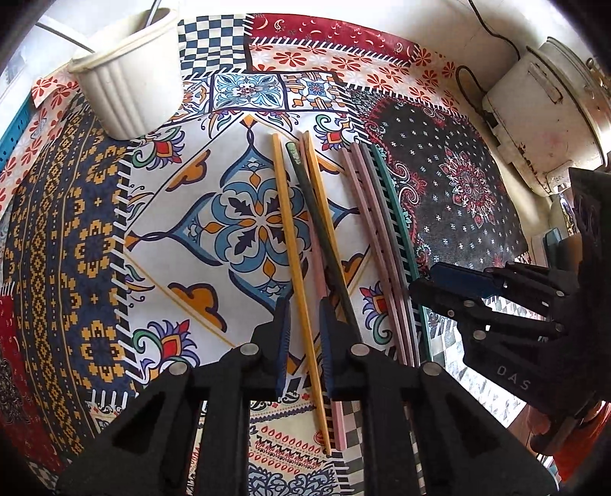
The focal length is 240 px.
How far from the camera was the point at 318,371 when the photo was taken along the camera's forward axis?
0.132 metres

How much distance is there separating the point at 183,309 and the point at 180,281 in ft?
0.057

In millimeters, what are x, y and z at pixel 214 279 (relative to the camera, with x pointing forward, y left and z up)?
(134, 56, -20)

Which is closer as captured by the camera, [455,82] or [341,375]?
[341,375]

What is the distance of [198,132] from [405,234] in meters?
0.182

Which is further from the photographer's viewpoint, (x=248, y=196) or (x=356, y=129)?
(x=356, y=129)

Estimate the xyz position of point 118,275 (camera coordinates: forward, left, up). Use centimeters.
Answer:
(11.7, 12.4, -2.0)

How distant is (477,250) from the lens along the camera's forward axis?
0.643 ft

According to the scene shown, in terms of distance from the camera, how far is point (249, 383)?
0.064 meters

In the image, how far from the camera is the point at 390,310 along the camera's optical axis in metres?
0.151

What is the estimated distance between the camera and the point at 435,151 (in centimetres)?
22.1

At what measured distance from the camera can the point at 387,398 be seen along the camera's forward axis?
0.054 meters

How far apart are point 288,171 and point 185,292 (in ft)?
0.363

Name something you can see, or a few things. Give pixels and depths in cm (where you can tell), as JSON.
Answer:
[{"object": "patterned cloth", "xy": [76, 237]}, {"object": "yellow chopstick", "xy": [294, 260], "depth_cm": 14.6}]

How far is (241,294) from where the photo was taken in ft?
0.446

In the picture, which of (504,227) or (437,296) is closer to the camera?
(437,296)

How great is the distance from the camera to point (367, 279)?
0.157 m

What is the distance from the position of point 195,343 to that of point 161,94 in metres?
0.181
